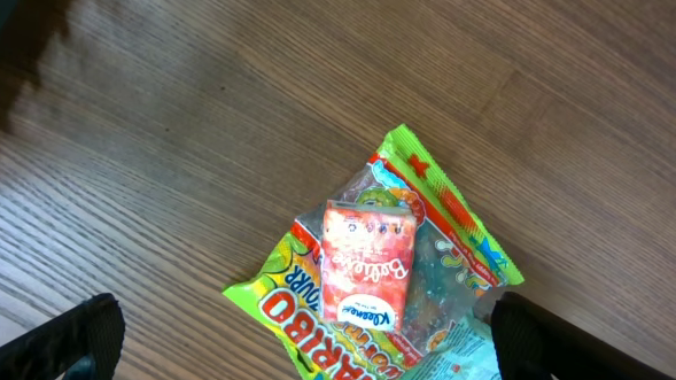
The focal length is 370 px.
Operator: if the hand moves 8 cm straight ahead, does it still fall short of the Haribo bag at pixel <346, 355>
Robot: Yes.
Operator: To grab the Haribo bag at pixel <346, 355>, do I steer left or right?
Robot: right
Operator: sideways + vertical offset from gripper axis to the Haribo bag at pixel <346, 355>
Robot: 2.5 cm right, 14.2 cm down.
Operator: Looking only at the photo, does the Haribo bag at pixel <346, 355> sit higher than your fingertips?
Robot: No.
